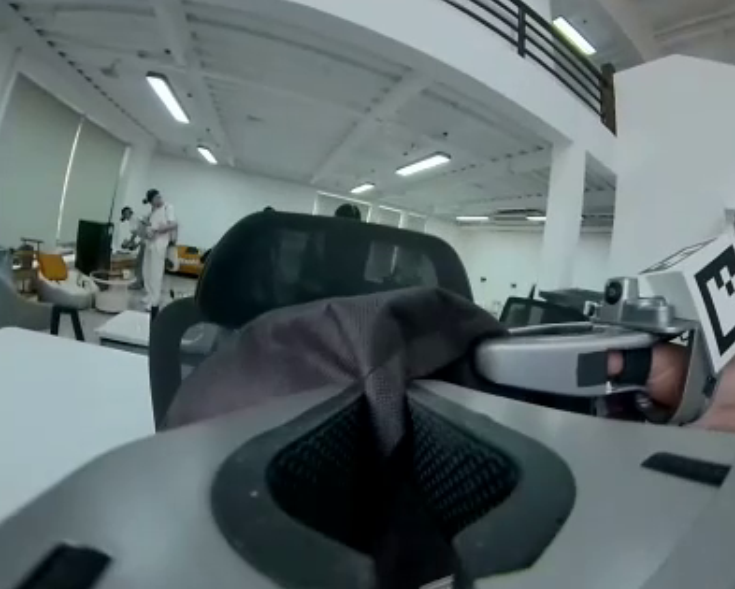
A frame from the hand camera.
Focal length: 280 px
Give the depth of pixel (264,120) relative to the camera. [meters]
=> Around 3.170m.
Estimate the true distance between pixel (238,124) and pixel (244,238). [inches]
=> Looks like 165.3in.
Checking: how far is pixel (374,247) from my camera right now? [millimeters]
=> 371mm, roughly.
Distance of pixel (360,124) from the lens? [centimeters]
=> That's 286.7cm.
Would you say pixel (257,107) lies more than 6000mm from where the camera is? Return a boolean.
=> False
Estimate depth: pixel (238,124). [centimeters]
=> Depth: 338.8cm.
